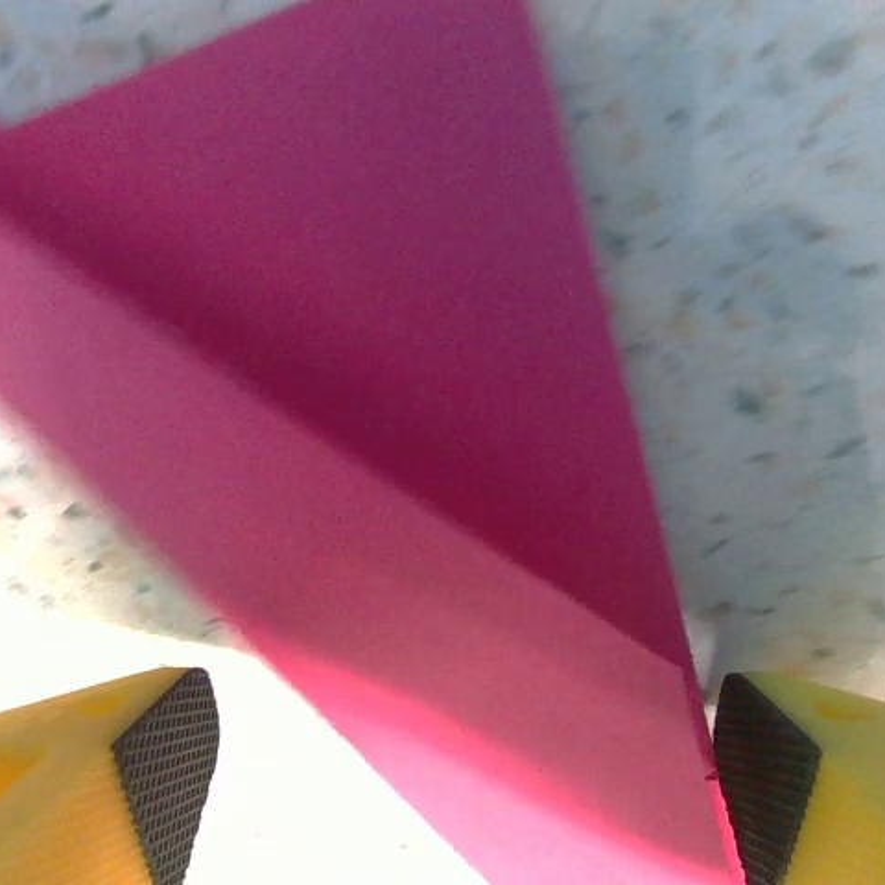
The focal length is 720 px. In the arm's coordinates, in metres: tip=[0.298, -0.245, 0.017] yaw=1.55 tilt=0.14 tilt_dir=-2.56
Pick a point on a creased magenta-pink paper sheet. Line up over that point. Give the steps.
Creased magenta-pink paper sheet: at (275, 277)
Spot straight below the gripper: (467, 670)
Offset right in the picture ≈ -0.021 m
Offset up in the picture ≈ 0.054 m
Picture right, in the arm's axes = (cos(yaw), sin(yaw)) = (cos(1.55), sin(1.55)) = (0.021, 1.000)
Picture up, in the arm's axes = (-sin(yaw), cos(yaw)) = (-1.000, 0.021)
Move = offset right × picture right + offset up × picture up = -0.021 × (0.021, 1.000) + 0.054 × (-1.000, 0.021) = (-0.054, -0.020) m
Goal = tip + move = (0.298, -0.245) + (-0.054, -0.020) = (0.244, -0.265) m
Length of the move = √((-0.054)² + (-0.020)²) = 0.058 m
Lined up already (within 0.02 m)? 0.058 ≥ 0.02, so no
